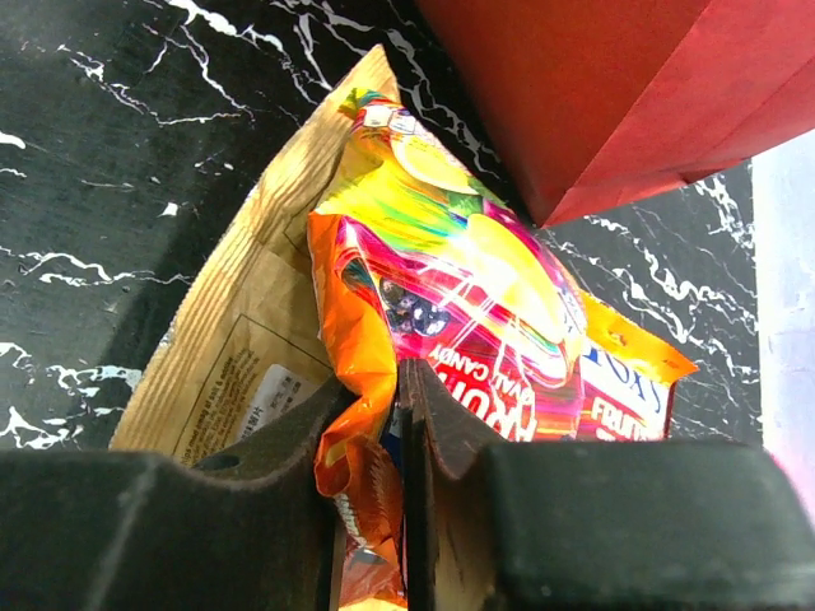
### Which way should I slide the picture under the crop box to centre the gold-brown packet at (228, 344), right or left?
right

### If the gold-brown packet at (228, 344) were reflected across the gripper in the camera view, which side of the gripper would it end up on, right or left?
right

